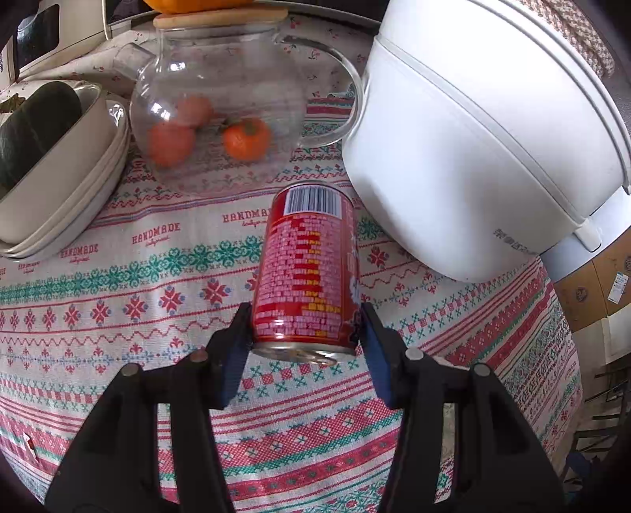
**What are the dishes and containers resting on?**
A table covered with a patterned cloth

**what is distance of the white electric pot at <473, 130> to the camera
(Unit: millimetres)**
80 mm.

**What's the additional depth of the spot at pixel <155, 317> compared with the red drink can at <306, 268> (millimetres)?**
23 mm.

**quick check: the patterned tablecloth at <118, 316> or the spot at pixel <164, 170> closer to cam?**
The patterned tablecloth at <118, 316>.

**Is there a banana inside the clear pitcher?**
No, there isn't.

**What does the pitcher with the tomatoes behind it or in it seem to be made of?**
It seems to be made of clear glass.

